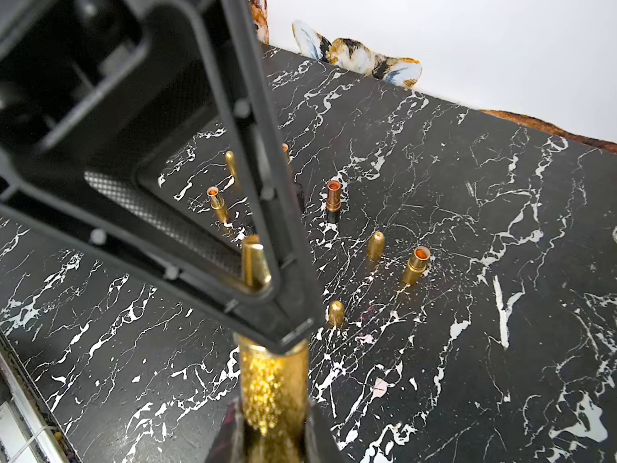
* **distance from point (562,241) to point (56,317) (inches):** 26.2
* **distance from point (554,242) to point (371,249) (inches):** 8.8
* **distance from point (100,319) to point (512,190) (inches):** 23.1
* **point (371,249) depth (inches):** 15.7
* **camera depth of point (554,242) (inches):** 16.1
